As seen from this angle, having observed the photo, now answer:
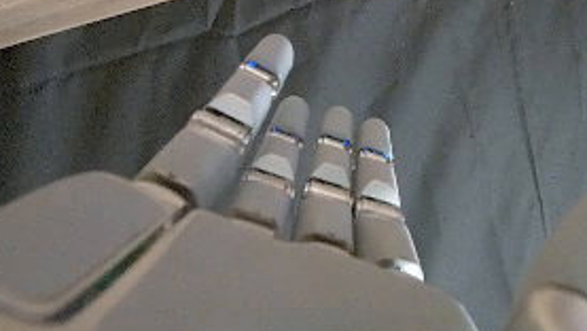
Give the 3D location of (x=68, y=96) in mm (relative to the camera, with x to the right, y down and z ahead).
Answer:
(-268, -82, 643)

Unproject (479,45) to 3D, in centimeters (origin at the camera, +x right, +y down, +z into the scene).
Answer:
(27.9, -16.5, 65.5)

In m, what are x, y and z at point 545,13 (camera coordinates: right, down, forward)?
(0.387, -0.215, 0.652)

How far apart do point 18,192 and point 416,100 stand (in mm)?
525

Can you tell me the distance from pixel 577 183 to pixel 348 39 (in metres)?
0.438

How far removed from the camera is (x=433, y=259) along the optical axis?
710 millimetres

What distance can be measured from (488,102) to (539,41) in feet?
0.396

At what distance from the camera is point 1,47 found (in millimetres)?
606

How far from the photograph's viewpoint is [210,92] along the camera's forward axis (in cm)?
64.5

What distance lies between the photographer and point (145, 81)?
64.2cm

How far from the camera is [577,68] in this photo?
67.1cm

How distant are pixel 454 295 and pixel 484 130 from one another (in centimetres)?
24.6

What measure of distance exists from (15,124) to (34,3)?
0.232 meters

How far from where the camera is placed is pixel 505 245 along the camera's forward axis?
71.5 cm

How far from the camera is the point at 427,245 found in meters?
0.705

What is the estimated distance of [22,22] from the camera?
20.27 inches

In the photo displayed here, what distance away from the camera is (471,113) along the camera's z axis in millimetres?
673

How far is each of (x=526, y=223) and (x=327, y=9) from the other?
0.442 meters
